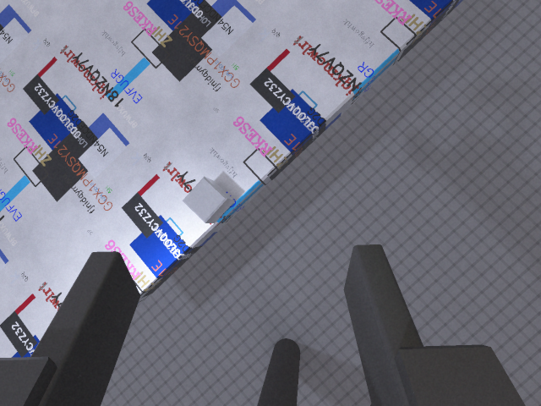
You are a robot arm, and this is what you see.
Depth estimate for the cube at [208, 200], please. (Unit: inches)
9.0
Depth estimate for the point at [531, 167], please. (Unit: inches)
37.6
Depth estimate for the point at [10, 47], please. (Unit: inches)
11.4
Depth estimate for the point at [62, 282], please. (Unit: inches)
10.4
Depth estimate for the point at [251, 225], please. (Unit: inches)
41.6
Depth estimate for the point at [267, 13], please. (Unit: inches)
10.2
